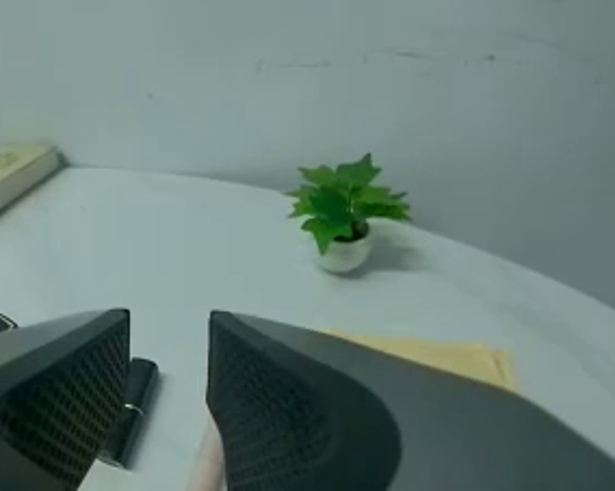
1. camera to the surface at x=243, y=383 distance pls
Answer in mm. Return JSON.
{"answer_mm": 95}
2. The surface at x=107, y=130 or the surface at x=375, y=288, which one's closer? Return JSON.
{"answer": "surface at x=375, y=288"}
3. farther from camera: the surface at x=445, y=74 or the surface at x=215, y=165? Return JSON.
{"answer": "surface at x=215, y=165"}
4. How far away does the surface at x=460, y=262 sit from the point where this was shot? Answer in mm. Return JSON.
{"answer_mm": 373}
